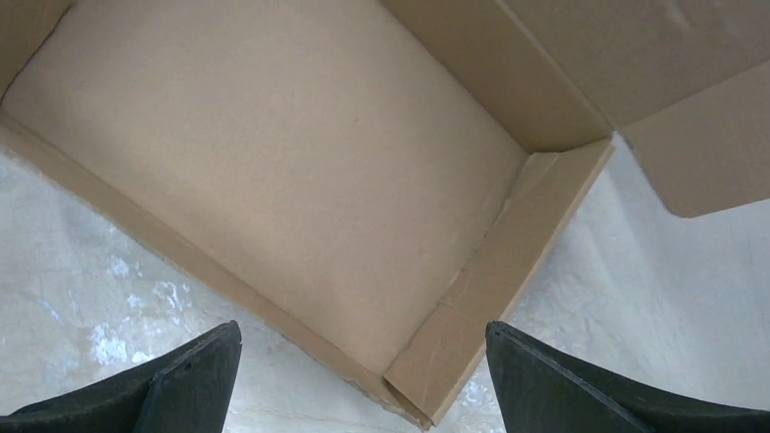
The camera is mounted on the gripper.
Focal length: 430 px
30 centimetres forward along the gripper axis — would that still leave it short of the box @ <350, 166>?
no
The box @ <350, 166> sideways from the fingers: how far (cm)?
1.0 to the left
